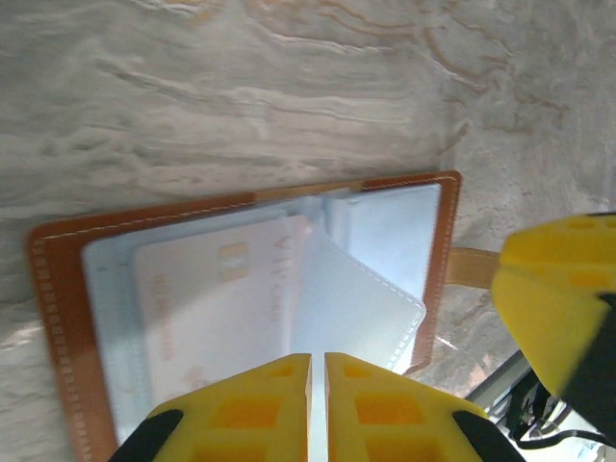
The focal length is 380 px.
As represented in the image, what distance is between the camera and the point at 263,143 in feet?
0.37

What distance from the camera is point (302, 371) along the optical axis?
0.08m

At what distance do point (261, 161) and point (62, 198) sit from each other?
53 millimetres

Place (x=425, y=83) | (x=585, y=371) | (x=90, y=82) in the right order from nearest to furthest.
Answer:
(x=90, y=82) < (x=585, y=371) < (x=425, y=83)

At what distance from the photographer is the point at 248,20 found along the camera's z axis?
0.326ft

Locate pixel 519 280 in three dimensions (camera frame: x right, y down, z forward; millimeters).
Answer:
(69, 16, 124)

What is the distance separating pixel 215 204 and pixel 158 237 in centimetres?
1.8

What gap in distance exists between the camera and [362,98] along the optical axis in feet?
0.43

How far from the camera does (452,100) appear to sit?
0.522 feet

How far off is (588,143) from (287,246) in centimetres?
25.1

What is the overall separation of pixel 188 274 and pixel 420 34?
11.6 cm

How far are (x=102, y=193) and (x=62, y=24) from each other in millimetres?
37

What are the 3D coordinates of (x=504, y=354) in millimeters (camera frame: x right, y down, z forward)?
(151, 97, 294)

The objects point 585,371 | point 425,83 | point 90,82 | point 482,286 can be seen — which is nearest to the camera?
point 90,82

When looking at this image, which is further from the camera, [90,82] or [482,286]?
[482,286]

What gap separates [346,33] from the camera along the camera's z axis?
4.66 inches

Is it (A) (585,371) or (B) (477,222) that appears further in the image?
(B) (477,222)

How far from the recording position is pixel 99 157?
0.293 feet

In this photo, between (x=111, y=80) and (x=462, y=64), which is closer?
(x=111, y=80)

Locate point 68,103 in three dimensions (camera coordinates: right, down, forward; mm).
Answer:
(-54, -28, 83)

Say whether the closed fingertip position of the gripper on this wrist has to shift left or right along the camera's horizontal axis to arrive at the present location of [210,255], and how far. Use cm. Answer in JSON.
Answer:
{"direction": "left", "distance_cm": 3.2}

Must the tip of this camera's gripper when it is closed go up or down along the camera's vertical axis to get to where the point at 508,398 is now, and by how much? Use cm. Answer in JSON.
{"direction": "down", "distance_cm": 11.5}

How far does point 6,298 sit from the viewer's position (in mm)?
87

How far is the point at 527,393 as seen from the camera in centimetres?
33.6

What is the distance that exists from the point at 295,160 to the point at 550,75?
6.53 inches

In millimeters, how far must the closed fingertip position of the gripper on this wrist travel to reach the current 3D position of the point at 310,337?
50

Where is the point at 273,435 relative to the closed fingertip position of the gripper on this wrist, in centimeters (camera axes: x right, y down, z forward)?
(-0.7, -0.4, -3.6)
